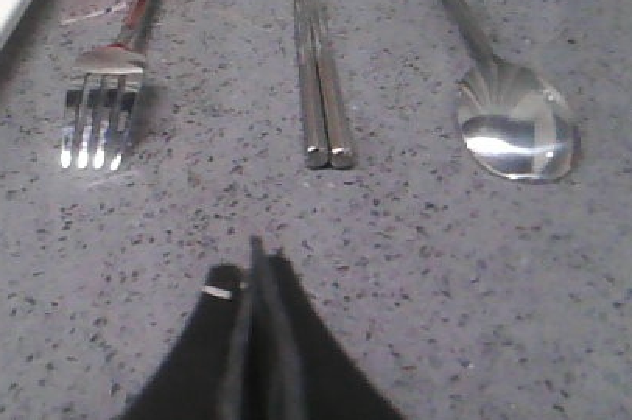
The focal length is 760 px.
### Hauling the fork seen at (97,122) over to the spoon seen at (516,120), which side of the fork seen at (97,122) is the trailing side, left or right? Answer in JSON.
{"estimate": "left"}

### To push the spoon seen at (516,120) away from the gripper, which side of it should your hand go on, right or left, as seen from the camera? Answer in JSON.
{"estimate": "left"}

